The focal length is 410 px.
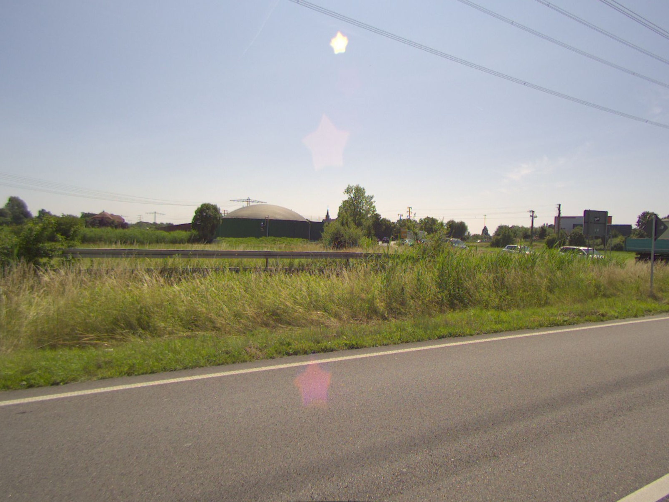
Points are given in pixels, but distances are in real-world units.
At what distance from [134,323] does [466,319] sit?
6447mm

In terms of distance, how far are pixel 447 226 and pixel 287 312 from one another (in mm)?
16783

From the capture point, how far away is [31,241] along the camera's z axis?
12792mm

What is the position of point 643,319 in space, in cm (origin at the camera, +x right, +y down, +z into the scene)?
(734, 156, 972)

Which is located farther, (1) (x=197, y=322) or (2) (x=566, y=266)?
(2) (x=566, y=266)

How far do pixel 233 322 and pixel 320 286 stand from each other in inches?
88.8

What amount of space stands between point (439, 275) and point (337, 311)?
418 centimetres

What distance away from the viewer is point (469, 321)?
8421mm

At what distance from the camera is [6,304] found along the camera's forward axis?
6448 millimetres

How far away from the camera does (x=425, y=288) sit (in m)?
10.2

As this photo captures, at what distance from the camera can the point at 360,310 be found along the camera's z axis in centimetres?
928

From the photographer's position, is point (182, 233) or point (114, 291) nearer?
point (114, 291)

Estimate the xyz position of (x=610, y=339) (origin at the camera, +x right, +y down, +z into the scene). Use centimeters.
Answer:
(491, 152, 728)

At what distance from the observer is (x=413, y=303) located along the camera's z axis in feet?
34.1

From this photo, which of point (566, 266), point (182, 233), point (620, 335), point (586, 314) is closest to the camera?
point (620, 335)

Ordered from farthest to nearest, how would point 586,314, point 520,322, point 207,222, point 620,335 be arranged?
point 207,222 > point 586,314 > point 520,322 > point 620,335

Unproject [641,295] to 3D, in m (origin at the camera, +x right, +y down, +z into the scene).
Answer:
(9.41, 1.32, 12.54)

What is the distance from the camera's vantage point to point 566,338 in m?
7.23

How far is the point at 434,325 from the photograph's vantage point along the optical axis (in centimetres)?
779

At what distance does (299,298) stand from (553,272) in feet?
32.1

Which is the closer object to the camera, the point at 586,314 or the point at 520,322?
the point at 520,322

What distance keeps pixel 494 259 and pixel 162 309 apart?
10151 mm

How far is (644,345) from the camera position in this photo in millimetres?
6872
